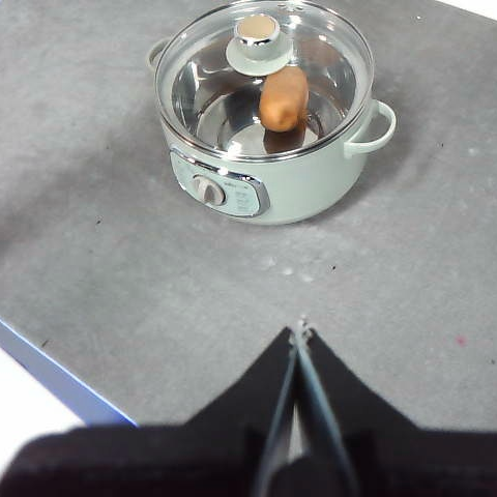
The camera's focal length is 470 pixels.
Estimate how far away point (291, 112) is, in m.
0.546
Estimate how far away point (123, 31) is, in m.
0.759
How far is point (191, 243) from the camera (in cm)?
56.5
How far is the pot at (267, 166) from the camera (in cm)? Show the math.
Physical size ≈ 23.5 cm
Edges: (168, 148), (374, 71)
Size in pixels = √((374 − 168)² + (148 − 71)²) = 220 px
Depth = focal length × physical size ÷ size in pixels = 470 × 23.5 ÷ 220 = 50.2 cm
